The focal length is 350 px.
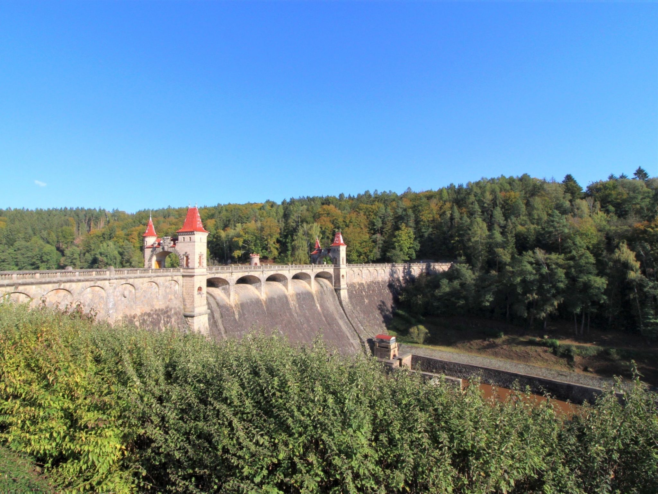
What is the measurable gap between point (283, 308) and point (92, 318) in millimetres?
18355

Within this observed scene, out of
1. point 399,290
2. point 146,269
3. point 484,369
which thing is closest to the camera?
point 146,269

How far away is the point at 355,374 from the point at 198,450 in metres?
4.29

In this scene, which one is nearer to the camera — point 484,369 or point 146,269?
point 146,269

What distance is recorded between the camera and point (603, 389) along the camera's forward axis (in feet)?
34.9

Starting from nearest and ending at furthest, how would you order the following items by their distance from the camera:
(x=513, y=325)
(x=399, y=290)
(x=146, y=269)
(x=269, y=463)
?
(x=269, y=463) < (x=146, y=269) < (x=513, y=325) < (x=399, y=290)

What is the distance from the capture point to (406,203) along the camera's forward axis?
77.8m

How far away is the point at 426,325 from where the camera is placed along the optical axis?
143ft

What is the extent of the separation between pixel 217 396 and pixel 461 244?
2068 inches

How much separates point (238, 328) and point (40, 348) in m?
17.7

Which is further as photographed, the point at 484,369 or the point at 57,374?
the point at 484,369

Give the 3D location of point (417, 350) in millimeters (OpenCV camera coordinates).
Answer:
(9341, 10901, 37062)

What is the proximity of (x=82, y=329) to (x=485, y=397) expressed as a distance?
29.6m

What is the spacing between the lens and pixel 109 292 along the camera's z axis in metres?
18.5

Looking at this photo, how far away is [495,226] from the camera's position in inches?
1922

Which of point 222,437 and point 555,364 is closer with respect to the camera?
point 222,437

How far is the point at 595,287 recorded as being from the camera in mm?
33531

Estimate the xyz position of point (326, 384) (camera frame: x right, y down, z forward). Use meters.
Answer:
(-0.06, 3.52, 8.97)

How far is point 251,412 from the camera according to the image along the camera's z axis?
8719mm

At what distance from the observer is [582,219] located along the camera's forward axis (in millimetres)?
43125

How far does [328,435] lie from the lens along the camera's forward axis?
7.79 m

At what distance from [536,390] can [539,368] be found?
4.33 m

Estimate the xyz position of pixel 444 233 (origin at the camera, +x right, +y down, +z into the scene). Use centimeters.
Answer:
(2012, -233, 6134)
